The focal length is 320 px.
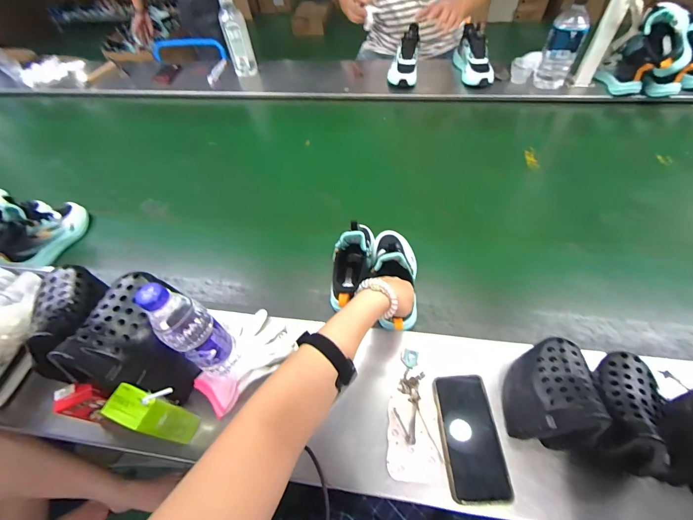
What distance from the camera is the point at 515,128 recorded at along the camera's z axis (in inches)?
43.89

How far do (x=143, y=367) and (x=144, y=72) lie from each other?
4.069 ft

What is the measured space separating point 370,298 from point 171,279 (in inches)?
18.20

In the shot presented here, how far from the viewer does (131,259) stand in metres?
0.703

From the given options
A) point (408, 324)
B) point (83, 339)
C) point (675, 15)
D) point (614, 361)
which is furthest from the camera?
point (675, 15)

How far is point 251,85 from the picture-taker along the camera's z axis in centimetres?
116.9

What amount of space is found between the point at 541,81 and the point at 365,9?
1.912 feet

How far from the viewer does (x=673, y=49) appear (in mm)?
801

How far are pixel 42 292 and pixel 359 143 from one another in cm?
81.1

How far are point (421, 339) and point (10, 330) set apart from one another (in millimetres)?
760

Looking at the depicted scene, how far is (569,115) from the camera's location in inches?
40.54

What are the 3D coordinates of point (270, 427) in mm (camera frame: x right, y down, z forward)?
(-72, 159, 306)

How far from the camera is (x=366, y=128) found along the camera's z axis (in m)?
0.969

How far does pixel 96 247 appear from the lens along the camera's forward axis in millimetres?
732

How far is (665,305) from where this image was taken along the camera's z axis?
0.570m

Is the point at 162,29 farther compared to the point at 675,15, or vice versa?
the point at 162,29

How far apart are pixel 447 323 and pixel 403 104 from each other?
2.284 ft

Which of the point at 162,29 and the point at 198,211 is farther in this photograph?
the point at 162,29

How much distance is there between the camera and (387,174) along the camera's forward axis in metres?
1.038

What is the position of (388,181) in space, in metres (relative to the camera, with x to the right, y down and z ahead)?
(0.135, -0.253, 1.043)

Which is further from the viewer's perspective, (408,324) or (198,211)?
(198,211)

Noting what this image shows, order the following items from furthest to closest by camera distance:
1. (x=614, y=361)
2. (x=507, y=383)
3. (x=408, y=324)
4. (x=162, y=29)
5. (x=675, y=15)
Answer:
1. (x=162, y=29)
2. (x=675, y=15)
3. (x=408, y=324)
4. (x=507, y=383)
5. (x=614, y=361)

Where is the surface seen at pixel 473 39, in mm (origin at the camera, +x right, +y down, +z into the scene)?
(378, -659, 963)
